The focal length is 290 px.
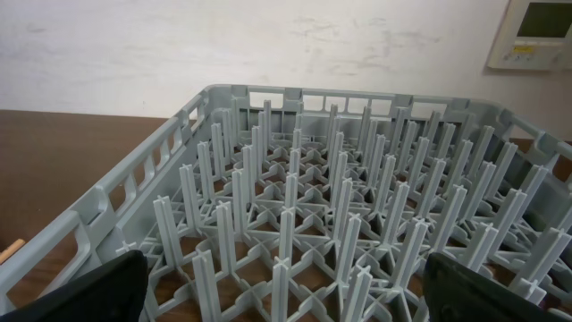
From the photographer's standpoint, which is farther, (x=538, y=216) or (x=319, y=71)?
(x=319, y=71)

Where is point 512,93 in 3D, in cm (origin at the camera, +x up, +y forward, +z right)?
(13.3, 57.4, 45.8)

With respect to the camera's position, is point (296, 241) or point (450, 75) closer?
point (296, 241)

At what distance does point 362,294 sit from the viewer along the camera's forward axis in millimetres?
197

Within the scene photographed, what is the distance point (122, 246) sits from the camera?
0.872ft

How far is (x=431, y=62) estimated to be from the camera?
0.553 meters

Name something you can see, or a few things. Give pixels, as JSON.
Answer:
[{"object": "rack", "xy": [340, 223]}]

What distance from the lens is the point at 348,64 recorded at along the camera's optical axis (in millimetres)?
563

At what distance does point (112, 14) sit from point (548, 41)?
0.803 meters

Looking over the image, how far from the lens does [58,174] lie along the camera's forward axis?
435mm

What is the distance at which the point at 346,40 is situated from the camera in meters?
0.542

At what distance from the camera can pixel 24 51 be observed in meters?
0.581

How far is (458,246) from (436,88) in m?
0.369

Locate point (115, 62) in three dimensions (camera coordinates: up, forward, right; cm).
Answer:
(19.8, 58.3, -34.0)

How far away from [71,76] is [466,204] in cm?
74.9

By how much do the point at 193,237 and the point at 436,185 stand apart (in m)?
0.279

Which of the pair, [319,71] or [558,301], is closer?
[558,301]

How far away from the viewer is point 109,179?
25.2 centimetres
